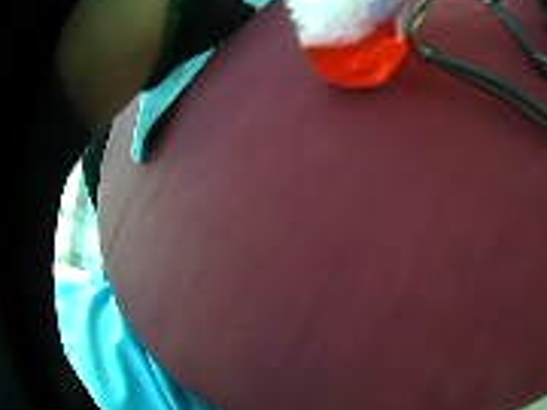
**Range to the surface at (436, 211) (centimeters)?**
It's about 9.9 centimeters away.

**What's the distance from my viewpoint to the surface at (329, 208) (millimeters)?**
Somewhere near 127 millimeters.

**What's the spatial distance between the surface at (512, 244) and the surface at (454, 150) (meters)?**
Around 0.059 meters, point to point.

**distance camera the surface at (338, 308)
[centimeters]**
Estimated at 11.1 centimeters.

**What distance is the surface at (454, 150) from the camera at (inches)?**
4.0 inches.

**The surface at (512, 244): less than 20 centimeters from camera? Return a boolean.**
True

